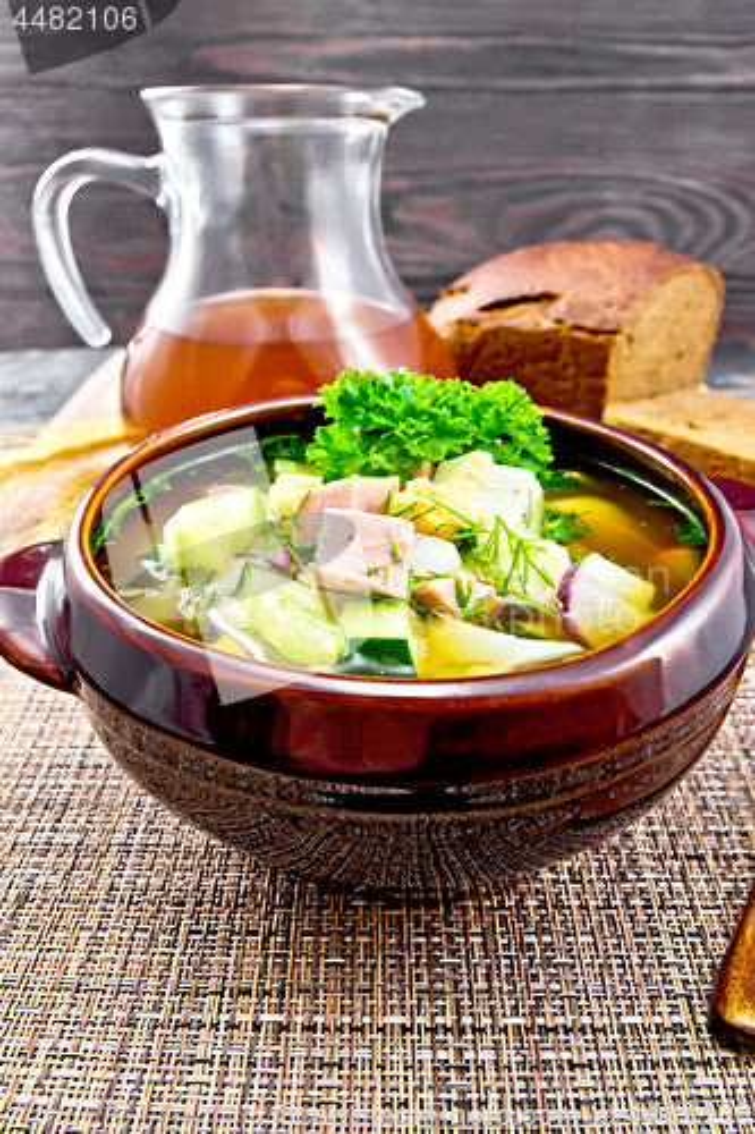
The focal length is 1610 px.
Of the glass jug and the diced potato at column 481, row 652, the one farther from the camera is the glass jug.
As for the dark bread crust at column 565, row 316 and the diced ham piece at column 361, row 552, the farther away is the dark bread crust.
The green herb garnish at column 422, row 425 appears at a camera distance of 41 cm.
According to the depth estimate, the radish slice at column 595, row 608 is 37 cm from the camera.
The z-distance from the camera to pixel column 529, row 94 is 87 cm.
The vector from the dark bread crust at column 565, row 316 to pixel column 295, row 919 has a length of 38 cm.
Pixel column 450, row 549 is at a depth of 37 cm.
